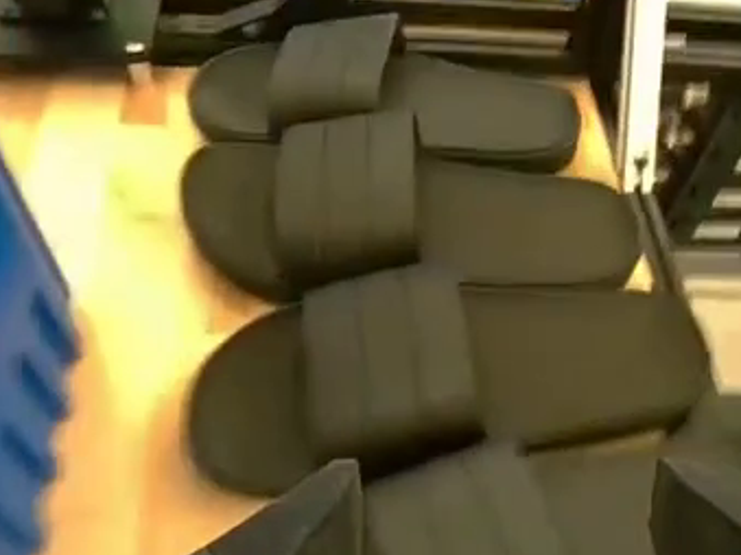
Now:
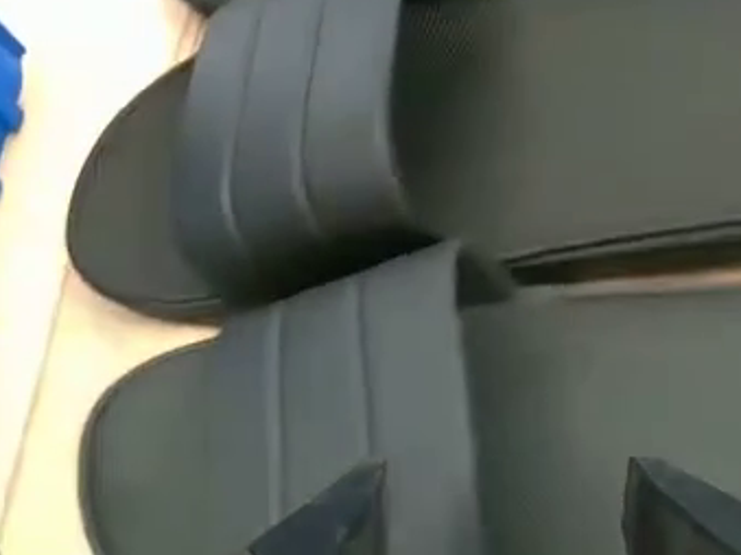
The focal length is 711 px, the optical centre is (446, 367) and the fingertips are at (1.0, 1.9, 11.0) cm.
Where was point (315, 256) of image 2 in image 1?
[414, 445]
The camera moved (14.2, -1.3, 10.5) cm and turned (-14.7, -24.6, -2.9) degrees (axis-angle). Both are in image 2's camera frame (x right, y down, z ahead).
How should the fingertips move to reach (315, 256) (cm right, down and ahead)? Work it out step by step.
Match in image 1: (414, 445)
Lens distortion: small
Without the rotation = (414, 445) rotated by (14.7, 24.6, 2.9) degrees = (737, 264)
Disparity in x = 737 - 315 = 422 px
Pixels from centre = 737 - 446 = 291 px
Depth = (focal length · move right - pixels from centre · move ahead) / disparity = (711 · 14.2 - 291 · 10.5) / 422 = (10096.2 - 3055.5) / 422 = 7040.7 / 422 = 16.7 cm
Right of the camera = (x - centre x) · depth / focal length = (315 - 446) · 16.7 / 711 = -3.1 cm
Down from the camera = (y - centre y) · depth / focal length = (256 - 367) · 16.7 / 711 = -2.6 cm
From the fingertips = (right, down, depth) - fingertips = (-3.1, -2.6, 16.7) - (1.0, 1.9, 11.0) = (-4.1, -4.5, 5.7) cm
Is that point where the fingertips would close? no
